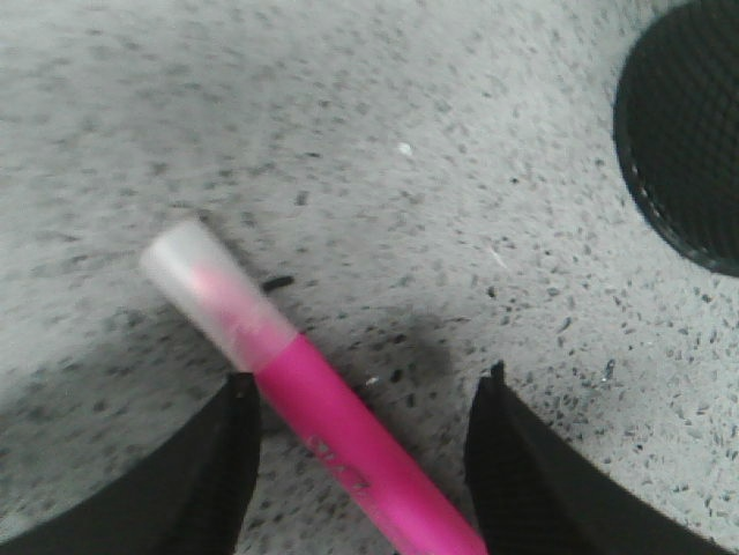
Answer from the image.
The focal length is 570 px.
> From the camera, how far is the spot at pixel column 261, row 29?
about 13.8 cm
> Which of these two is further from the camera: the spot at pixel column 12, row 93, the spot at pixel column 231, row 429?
the spot at pixel column 12, row 93
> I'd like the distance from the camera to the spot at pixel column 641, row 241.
about 15.3 cm
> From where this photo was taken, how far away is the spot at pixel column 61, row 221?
about 12.6 cm
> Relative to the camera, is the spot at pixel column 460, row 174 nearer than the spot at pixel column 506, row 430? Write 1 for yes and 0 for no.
0
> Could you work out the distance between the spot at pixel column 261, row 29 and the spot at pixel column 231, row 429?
about 9.5 cm
